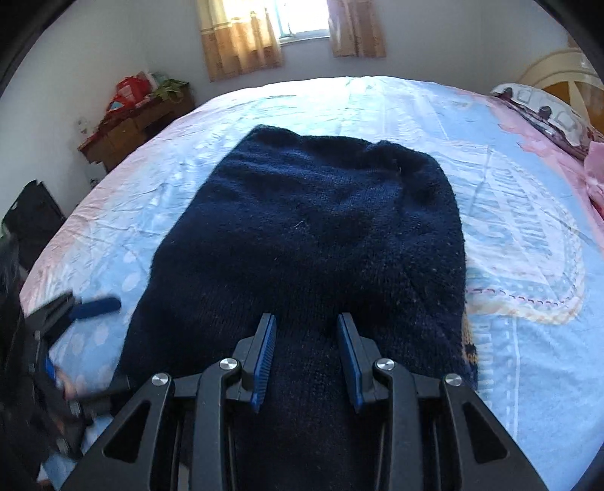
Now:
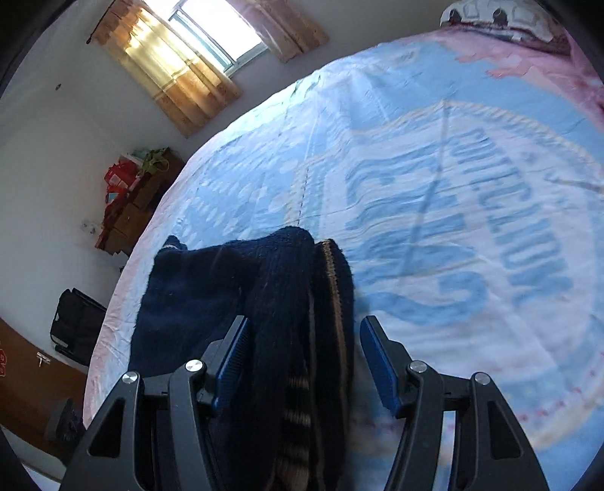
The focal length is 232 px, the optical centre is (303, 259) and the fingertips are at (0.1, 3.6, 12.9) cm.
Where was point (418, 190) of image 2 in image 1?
[472, 181]
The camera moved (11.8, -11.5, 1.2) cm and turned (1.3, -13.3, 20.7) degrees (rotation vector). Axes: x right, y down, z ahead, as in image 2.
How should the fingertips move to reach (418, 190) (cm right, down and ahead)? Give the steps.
Match in image 1: (472, 181)
Lens distortion: too large to triangulate
Depth by eye ≈ 16.0 cm
Right of the camera ≈ 9.0 cm
Down from the camera ≈ -5.4 cm
From the fingertips = (right, down, depth) − fingertips = (9.0, -5.4, 16.0) − (0.1, 3.6, 12.9) = (8.9, -9.0, 3.1) cm
Is that point where the fingertips would close? no
